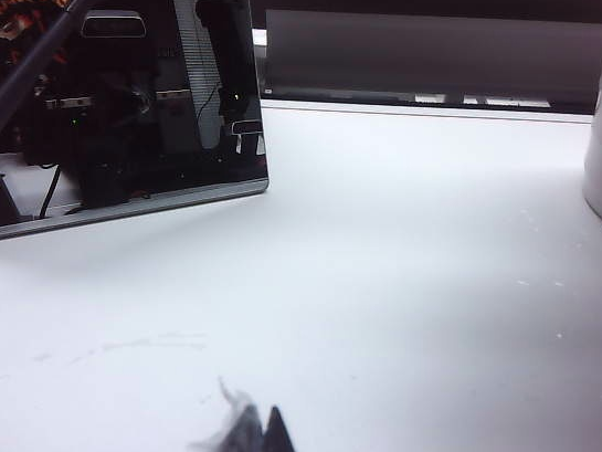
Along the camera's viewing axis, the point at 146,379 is 0.239 m out.
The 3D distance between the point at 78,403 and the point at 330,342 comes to 0.120 m.
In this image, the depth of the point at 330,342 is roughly 0.255 m.
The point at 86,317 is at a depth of 0.268 m.
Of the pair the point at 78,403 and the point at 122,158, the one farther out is the point at 122,158.
